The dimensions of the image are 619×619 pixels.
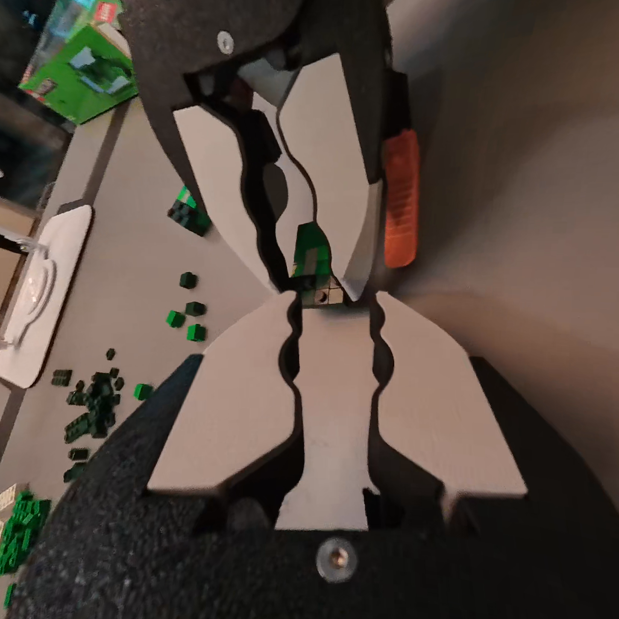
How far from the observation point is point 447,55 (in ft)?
0.598

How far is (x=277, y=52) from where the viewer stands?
0.382 ft

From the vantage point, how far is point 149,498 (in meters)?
0.062

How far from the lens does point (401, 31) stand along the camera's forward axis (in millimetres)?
208

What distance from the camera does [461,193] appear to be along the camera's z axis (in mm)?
155

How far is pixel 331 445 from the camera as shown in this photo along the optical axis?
0.524 feet

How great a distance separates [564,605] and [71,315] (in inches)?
18.03

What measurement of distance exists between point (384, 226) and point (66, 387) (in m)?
0.349

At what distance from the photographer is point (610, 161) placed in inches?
4.80

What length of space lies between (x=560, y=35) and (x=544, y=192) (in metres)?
0.076

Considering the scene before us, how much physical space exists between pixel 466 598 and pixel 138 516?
0.171 feet

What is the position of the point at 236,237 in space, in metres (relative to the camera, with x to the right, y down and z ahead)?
(-0.032, -0.032, 0.161)

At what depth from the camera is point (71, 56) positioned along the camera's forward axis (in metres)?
0.425

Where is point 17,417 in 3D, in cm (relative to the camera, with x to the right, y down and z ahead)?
(-32.4, 12.1, 40.7)

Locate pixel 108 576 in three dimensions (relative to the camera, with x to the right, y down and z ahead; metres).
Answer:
(-0.029, 0.039, 0.052)

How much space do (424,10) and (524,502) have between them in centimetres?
25.4

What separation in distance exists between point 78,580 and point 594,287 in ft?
0.509

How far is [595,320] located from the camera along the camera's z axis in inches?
4.39
